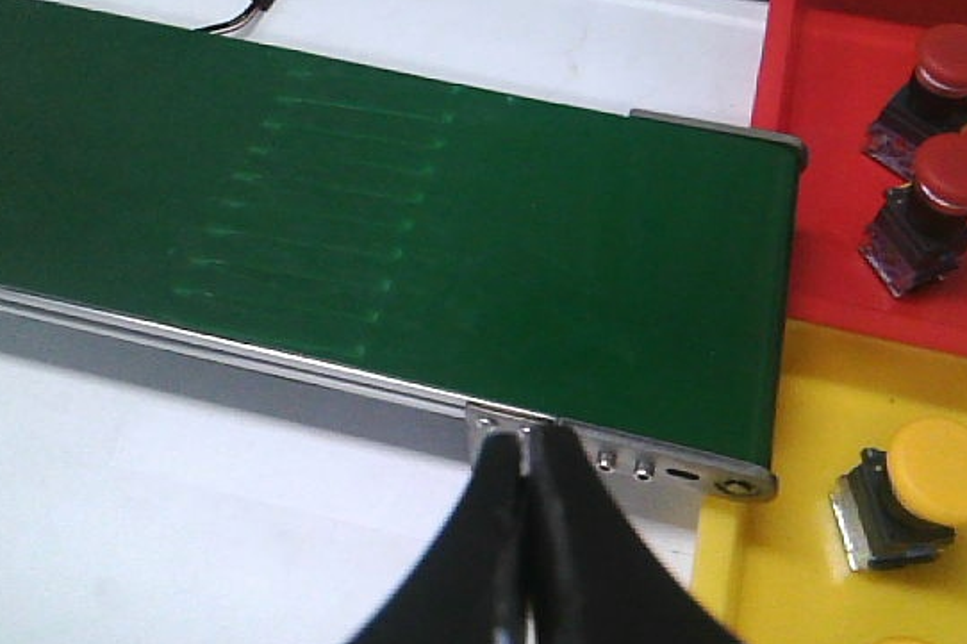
Q1. tcp to the yellow button at (944, 468) along the approach axis, how far
I need it in m.
A1. Estimated 0.156 meters.

Q2. Do I correct left or right to get aligned with the red button at (960, 168)?
A2. right

Q3. How far left or right, up or down, and forward or back must the fingertips move to reach the yellow tray at (773, 578) (m)?
A3. It needs 0.094 meters to the right, 0.170 meters down and 0.186 meters forward.

Q4. Which side of the fingers is the yellow button at (944, 468) on, and how far over (m)?
A4. Roughly 0.136 meters to the right.

Q5. Along the approach direction, how far is the red button at (960, 168) past the fingertips (m)?
A5. 0.257 meters forward.

